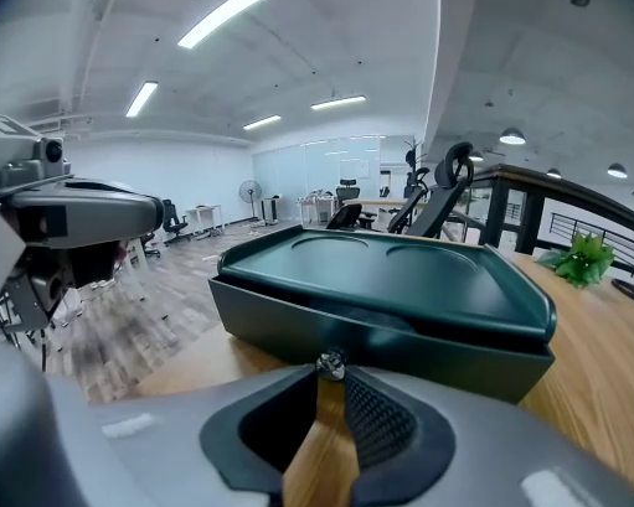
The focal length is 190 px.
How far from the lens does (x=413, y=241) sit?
7.85 inches

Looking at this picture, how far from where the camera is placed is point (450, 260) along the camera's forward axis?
151 millimetres

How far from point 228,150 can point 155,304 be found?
5671 millimetres

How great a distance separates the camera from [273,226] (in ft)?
17.86

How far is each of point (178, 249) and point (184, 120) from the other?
3.64 m

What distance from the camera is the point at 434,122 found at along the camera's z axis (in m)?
2.58

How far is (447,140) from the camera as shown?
15.641 feet

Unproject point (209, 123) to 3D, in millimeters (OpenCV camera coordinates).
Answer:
(-3187, -3874, 4681)

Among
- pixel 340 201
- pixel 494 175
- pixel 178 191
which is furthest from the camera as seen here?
pixel 178 191

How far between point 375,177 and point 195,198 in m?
5.15

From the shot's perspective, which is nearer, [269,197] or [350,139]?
[350,139]

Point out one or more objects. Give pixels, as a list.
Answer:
- small silver metal knob (331,363)

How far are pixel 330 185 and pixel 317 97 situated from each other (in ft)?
8.19

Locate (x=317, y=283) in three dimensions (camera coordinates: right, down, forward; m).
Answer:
(0.000, 0.021, 0.134)

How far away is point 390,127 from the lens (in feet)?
13.43

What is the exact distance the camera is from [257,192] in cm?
632.6

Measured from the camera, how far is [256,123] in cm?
470.3

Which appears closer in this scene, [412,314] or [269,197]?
[412,314]
